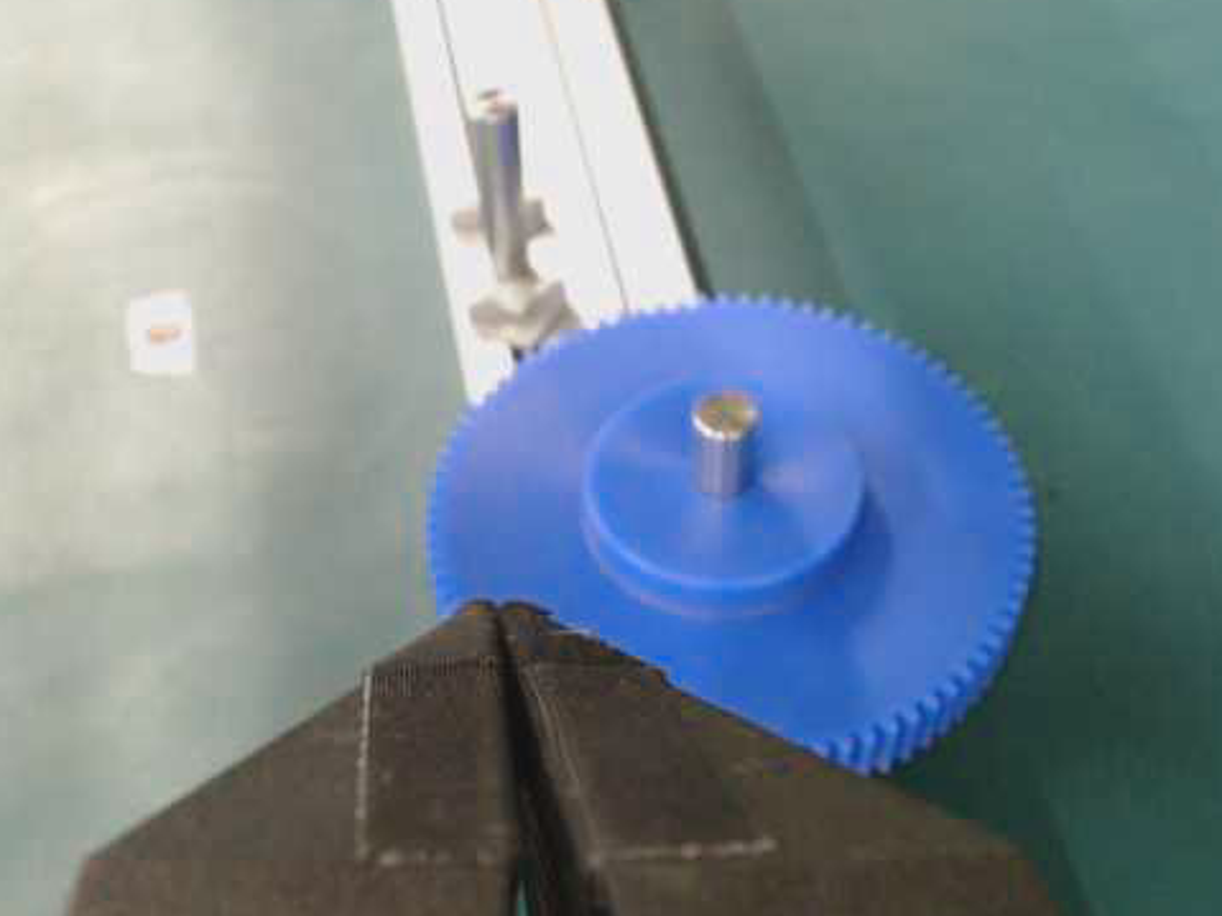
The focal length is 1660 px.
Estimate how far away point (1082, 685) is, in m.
0.364
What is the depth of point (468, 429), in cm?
35.7
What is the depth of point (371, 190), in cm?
49.3
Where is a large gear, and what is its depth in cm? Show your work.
Pixel: (840, 600)
Endpoints: (486, 403), (1022, 609)
Apparent size = sqrt((1022 - 486)**2 + (609 - 403)**2) = 574 px
Physical size ~ 11.8 cm
Distance from the camera = focal length * physical size / apparent size = 1660 * 11.8 / 574 = 34.1 cm
